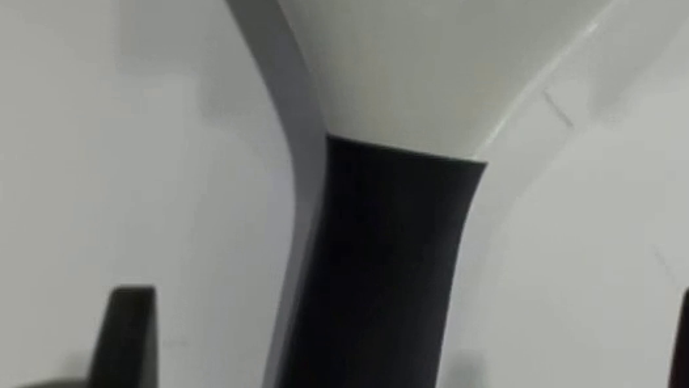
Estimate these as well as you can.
Input: The handle at 388,278 and the point at 596,285: distance? Tell me briefly.
Output: Approximately 66 millimeters.
Input: Depth to the handle at 388,278, please. Tell me briefly.
Output: Approximately 223 millimeters.
Input: How far into the scene is the point at 296,152, counting from the camera? Answer in a sentence.
Output: Its depth is about 244 millimeters.
Input: From where this photo was taken, how far away is the point at 385,25? Answer in a sentence.
Output: The depth is 222 millimeters.
Input: How much distance lies between the point at 385,25 and the point at 455,24, point to point? Tell me briefly.
Output: Around 16 millimeters.
Input: Depth order question: does the point at 596,285 come after the point at 455,24 going away from the camera?
Output: yes
Input: From the camera, how far is the point at 612,58? Tell me briefly.
Output: 255 millimeters or so.
